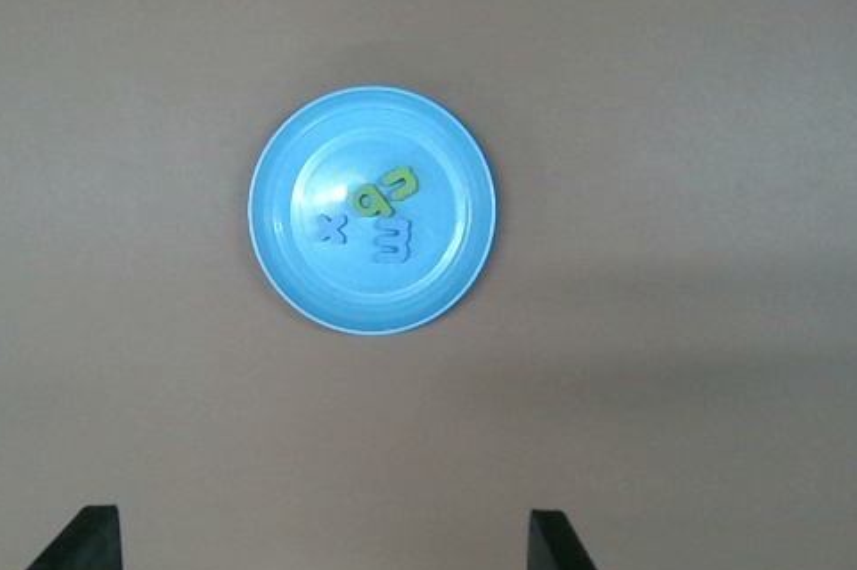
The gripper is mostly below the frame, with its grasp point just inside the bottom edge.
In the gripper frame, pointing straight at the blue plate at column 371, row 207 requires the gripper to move up.
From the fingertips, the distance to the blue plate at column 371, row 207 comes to 42.5 cm.
